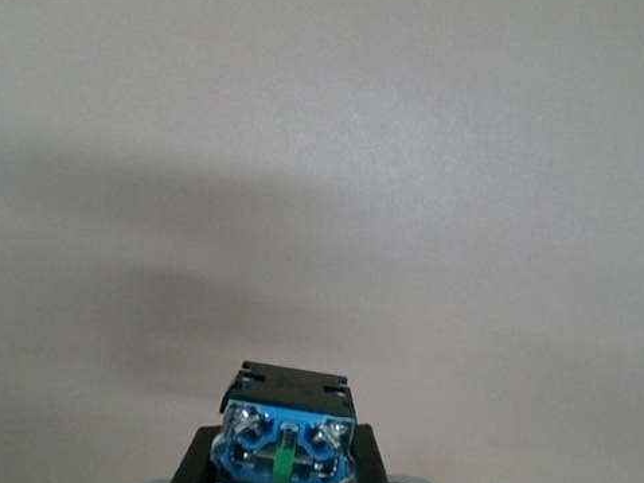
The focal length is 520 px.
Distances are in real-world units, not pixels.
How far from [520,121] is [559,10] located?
0.223ft

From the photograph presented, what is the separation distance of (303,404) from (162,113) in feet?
0.780

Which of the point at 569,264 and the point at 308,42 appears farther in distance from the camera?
the point at 569,264

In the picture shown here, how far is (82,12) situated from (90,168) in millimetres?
89

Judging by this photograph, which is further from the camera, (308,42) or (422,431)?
(422,431)

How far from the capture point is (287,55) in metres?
0.312

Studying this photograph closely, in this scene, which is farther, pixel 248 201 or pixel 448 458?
pixel 448 458

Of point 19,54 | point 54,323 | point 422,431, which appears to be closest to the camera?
point 19,54

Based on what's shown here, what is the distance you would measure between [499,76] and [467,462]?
0.844 feet

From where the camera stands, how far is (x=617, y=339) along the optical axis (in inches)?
13.73

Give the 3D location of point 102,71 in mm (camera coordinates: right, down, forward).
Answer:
(-129, -100, 308)

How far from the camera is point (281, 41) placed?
12.24 inches

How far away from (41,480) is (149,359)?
116mm

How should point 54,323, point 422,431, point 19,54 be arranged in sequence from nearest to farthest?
point 19,54 < point 54,323 < point 422,431

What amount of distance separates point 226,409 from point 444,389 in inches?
9.95

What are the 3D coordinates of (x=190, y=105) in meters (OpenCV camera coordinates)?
(-0.079, -0.081, 0.314)

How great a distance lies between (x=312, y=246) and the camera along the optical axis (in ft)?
1.081

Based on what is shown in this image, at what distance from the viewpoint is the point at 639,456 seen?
36.2 cm

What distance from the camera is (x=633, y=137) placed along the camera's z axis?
330 millimetres

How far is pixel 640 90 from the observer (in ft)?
1.067

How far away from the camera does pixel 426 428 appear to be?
35.1 centimetres

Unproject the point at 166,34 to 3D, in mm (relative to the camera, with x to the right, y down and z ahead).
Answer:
(-91, -121, 307)

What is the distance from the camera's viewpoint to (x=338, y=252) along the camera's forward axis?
1.086ft
